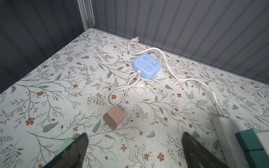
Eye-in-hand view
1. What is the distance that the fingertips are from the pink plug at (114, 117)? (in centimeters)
15.9 cm.
